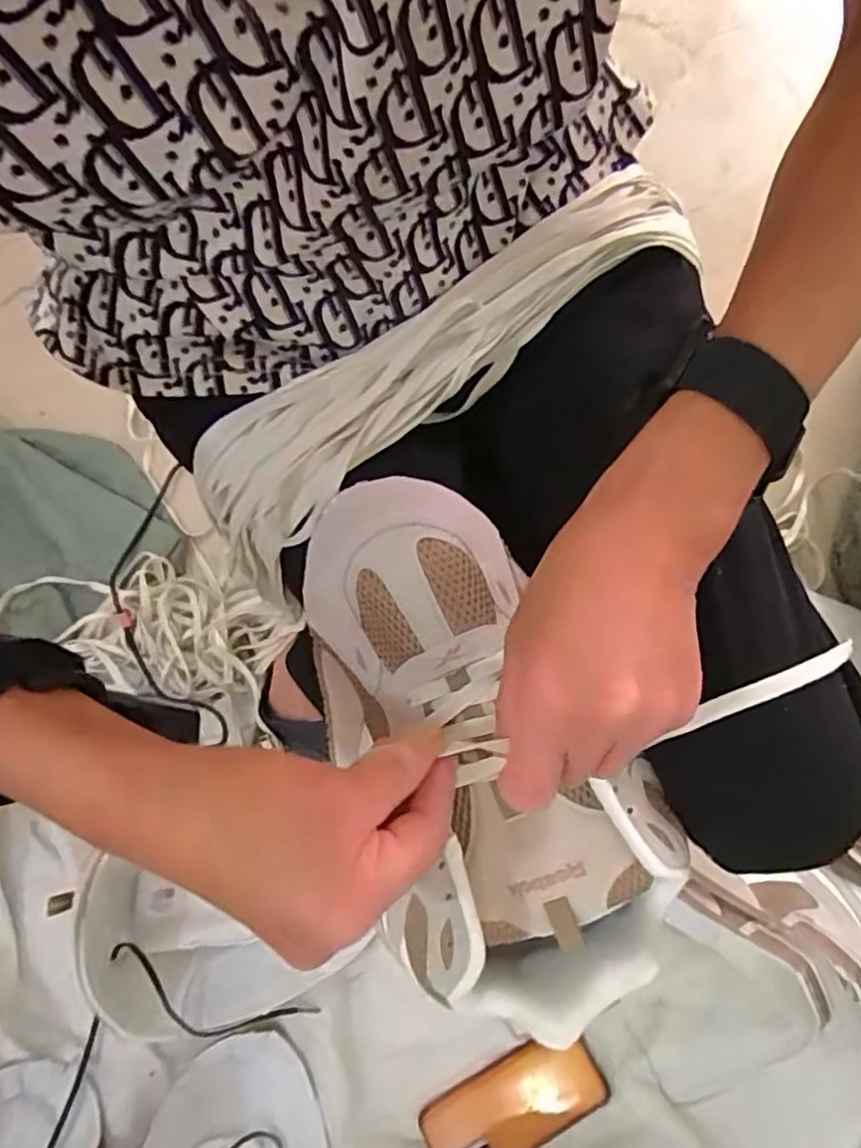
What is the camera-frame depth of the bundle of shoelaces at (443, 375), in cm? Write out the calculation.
Opposite edges: (220, 529), (664, 187)
Physical span across the line of sight ≈ 30.7 cm
Apparent span = √((664 - 220)² + (529 - 187)²) = 560 px
Focal length ≈ 650 px
Depth = focal length × physical span / apparent span = 650 × 30.7 / 560 = 35.6 cm
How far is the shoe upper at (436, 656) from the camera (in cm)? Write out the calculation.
Opposite edges: (318, 512), (619, 999)
Physical span across the line of sight ≈ 27.0 cm
Apparent span = √((619 - 318)² + (999 - 512)²) = 573 px
Depth = focal length × physical span / apparent span = 650 × 27.0 / 573 = 30.6 cm
